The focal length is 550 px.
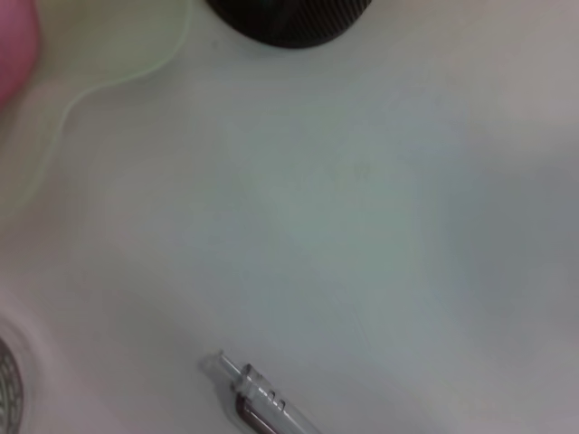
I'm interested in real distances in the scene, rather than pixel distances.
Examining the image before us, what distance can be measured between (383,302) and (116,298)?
104mm

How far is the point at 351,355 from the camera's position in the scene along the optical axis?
219 mm

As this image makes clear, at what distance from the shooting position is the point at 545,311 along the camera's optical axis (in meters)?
0.242

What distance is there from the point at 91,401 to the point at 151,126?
102mm

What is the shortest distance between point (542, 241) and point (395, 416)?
0.101 metres

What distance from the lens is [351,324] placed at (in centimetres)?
22.0

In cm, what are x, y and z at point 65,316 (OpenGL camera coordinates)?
(-7.6, -3.4, -19.5)

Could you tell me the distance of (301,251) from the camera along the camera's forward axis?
218 millimetres

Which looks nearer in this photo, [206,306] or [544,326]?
[206,306]

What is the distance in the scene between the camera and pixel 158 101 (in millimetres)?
211

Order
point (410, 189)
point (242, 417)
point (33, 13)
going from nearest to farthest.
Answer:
point (33, 13), point (242, 417), point (410, 189)

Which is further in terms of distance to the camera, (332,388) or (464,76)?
(464,76)

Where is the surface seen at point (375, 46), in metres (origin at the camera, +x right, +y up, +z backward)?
(0.040, 0.074, -0.237)

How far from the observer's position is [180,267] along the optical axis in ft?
0.677

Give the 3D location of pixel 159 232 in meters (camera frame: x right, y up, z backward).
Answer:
(-0.046, -0.005, -0.206)

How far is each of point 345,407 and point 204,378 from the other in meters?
0.056

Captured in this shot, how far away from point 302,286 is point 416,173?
0.070 m

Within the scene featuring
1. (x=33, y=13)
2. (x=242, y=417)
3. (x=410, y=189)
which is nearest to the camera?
(x=33, y=13)

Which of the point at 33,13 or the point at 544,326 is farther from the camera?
the point at 544,326

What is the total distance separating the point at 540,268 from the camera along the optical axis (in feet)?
0.801

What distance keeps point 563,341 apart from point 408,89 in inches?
5.07

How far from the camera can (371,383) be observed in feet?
0.719

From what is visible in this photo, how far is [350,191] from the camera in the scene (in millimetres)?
226
